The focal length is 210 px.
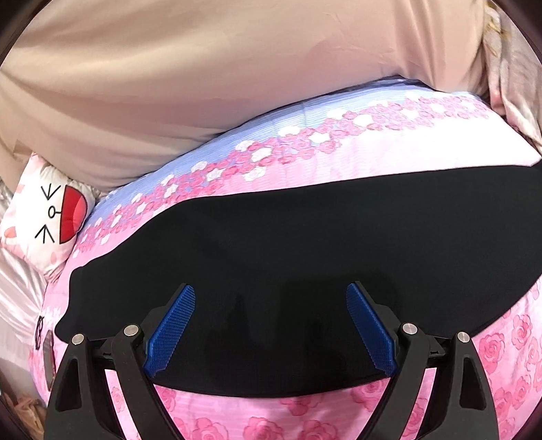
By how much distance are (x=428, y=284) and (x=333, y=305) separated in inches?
3.22

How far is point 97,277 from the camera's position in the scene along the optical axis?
0.259 m

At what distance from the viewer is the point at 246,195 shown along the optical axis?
10.01 inches

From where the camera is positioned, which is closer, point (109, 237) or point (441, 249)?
point (441, 249)

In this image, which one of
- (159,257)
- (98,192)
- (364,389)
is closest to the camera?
(364,389)

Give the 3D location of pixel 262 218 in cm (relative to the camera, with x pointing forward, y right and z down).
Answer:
(22.9, -0.9, -0.1)

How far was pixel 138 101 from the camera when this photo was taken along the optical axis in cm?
30.3

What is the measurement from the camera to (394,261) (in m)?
0.154

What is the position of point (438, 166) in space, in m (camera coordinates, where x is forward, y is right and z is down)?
(0.206, 0.216, -0.072)

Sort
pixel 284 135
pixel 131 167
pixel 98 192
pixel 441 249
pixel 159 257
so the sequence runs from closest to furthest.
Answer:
pixel 441 249, pixel 159 257, pixel 284 135, pixel 131 167, pixel 98 192

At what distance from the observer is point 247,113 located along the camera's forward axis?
0.405m

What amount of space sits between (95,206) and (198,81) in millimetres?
591

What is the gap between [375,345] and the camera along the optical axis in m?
0.071

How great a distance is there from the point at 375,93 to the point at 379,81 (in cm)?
4.8

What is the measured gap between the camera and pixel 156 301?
0.663 ft

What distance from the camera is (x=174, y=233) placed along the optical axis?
0.820 ft

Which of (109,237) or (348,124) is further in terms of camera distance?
(109,237)

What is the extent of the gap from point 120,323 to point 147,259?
95 mm

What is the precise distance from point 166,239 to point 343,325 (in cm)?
22.4

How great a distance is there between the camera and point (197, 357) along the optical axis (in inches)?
5.98

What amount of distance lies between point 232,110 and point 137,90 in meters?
0.197

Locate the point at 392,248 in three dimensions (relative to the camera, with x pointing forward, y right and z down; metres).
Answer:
(0.161, 0.105, 0.024)

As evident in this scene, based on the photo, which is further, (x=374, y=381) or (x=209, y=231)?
(x=209, y=231)
